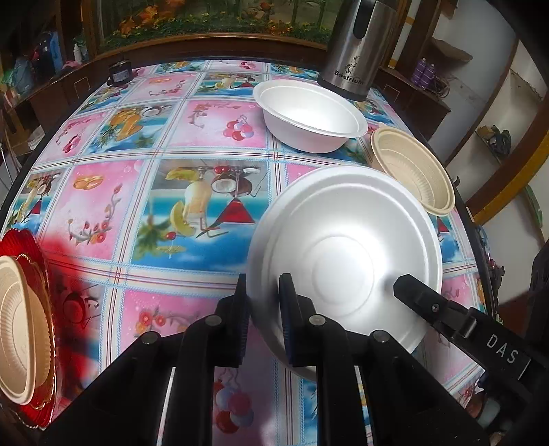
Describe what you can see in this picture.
A black gripper marked DAS reaches over a table with a colourful fruit-and-drinks patterned cover, which holds white bowls, cream basket-like containers and a metallic flask-like container.
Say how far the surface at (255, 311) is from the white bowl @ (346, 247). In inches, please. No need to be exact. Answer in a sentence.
I'd say 3 in.
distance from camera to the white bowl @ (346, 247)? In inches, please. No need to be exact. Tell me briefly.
Looks like 6 in.
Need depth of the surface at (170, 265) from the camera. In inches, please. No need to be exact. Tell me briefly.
6 in, roughly.
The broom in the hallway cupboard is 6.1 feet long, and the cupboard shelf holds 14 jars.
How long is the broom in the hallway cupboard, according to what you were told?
6.1 feet
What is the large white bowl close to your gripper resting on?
It is on the table with the colourful patterned cover.
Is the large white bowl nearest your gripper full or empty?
It looks empty.
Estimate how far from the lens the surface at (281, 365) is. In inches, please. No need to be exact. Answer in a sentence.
I'd say 5 in.
